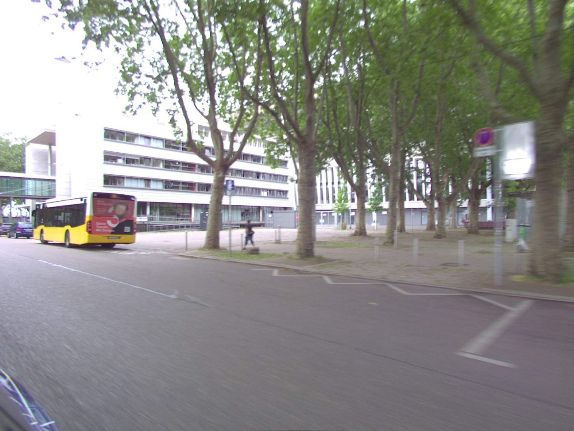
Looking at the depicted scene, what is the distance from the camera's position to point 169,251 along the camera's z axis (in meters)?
20.3

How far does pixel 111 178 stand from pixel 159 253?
32.7 m

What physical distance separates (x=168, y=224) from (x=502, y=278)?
50696 millimetres

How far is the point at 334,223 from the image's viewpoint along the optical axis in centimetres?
7811

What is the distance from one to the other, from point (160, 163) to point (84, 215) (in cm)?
3275

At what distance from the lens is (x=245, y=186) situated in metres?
63.8

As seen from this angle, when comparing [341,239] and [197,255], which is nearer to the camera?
[197,255]

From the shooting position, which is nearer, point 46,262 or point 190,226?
point 46,262

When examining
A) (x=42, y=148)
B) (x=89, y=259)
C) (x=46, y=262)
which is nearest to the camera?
(x=46, y=262)

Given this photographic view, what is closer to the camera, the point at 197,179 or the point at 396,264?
the point at 396,264

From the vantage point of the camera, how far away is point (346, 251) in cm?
1779

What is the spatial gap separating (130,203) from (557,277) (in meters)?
19.6

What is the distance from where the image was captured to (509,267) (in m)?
11.1

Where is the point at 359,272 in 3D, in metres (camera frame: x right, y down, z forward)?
(2.24, 1.71, 10.99)

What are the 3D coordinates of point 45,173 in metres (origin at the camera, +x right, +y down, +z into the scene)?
(-40.45, -6.82, 61.93)

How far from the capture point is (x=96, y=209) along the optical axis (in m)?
19.1

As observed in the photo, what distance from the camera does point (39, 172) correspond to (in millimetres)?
61311

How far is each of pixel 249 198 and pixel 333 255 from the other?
49.4 m

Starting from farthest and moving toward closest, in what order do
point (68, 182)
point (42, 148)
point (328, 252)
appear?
point (42, 148), point (68, 182), point (328, 252)

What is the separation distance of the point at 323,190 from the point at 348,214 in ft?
87.1

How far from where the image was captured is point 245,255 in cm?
1647

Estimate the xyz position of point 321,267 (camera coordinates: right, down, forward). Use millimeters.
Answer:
(1194, 1750, 12275)

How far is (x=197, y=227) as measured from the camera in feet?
180
